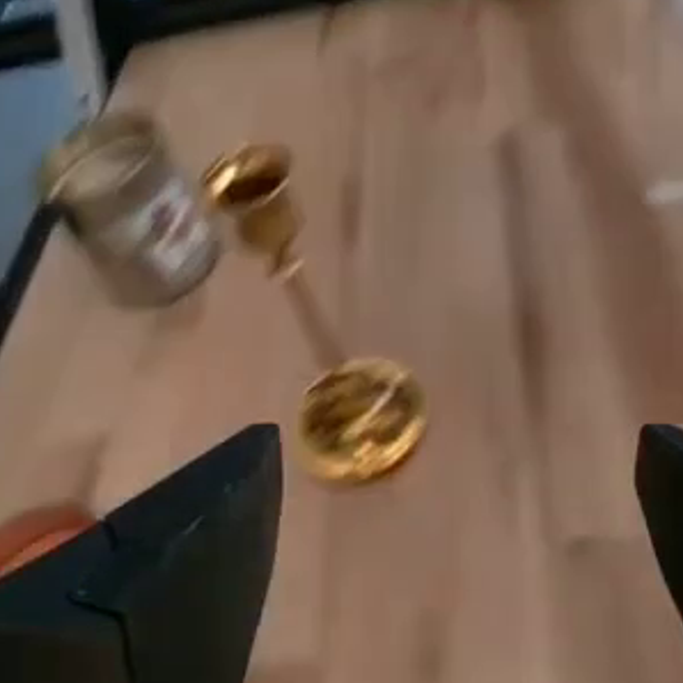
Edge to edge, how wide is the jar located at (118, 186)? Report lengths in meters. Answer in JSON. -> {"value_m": 0.066}
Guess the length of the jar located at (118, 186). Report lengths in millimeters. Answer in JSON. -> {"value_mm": 115}
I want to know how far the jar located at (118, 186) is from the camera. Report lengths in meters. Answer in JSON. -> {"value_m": 0.394}
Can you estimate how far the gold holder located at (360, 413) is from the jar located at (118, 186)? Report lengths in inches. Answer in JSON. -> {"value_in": 7.0}
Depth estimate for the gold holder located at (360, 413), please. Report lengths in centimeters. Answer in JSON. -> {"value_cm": 36.2}
